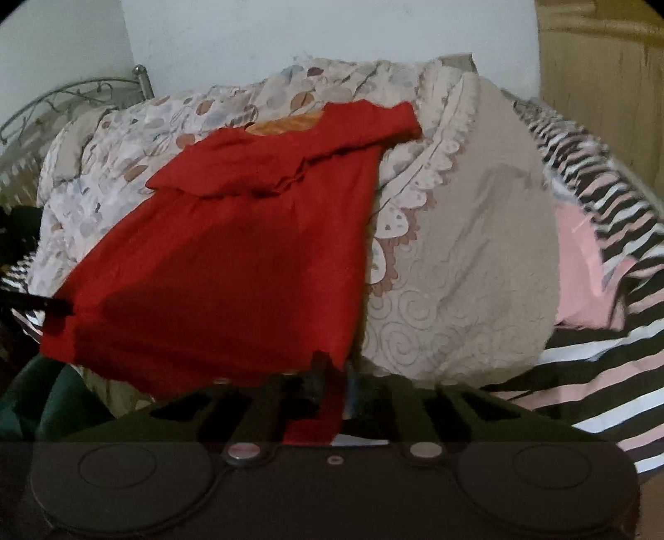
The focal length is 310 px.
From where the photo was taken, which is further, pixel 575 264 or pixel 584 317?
pixel 575 264

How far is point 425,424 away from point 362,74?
0.77m

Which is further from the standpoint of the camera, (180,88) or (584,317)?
(180,88)

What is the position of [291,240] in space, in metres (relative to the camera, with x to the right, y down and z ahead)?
(-0.036, -0.036, 0.244)

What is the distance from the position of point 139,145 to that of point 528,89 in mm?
1582

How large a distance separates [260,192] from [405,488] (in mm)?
330

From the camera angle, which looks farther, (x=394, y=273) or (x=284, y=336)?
(x=394, y=273)

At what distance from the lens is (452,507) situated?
0.04 m

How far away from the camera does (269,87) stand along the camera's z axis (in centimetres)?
64.6

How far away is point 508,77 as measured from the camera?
1.04 m

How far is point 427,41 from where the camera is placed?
41.43 inches

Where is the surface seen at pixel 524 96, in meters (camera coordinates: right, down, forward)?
(0.895, -0.906, 1.069)

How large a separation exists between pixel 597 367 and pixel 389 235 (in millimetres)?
197

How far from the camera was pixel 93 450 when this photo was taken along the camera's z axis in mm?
43

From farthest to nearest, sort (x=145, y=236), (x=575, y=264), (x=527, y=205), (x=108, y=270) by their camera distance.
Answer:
1. (x=145, y=236)
2. (x=108, y=270)
3. (x=527, y=205)
4. (x=575, y=264)

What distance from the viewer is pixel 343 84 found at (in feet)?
1.96

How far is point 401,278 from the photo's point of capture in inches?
7.86

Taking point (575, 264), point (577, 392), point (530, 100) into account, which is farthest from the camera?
point (530, 100)

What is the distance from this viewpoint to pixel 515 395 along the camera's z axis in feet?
0.56

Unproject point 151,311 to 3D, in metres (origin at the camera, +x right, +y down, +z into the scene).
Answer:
(-0.142, 0.019, 0.208)

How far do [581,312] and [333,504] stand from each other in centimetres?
24.3

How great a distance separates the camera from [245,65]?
1.34 meters

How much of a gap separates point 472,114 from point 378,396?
1.781 ft
